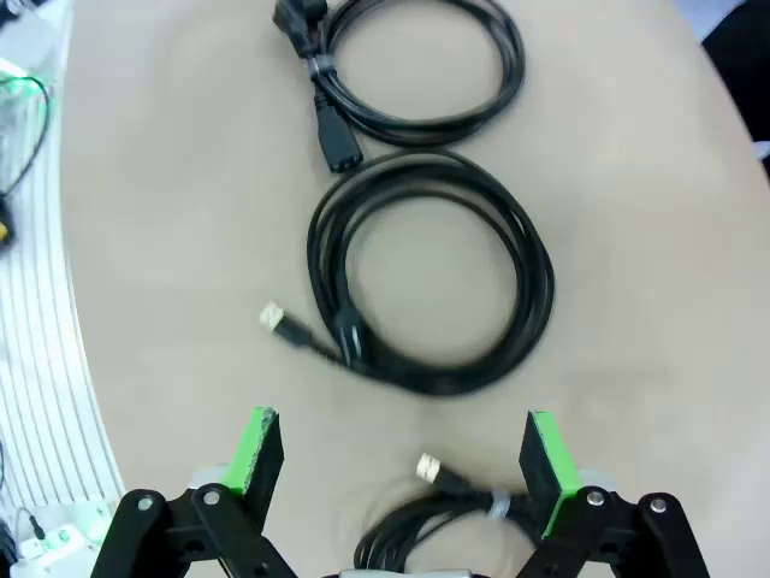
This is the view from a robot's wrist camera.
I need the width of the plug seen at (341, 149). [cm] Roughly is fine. 2
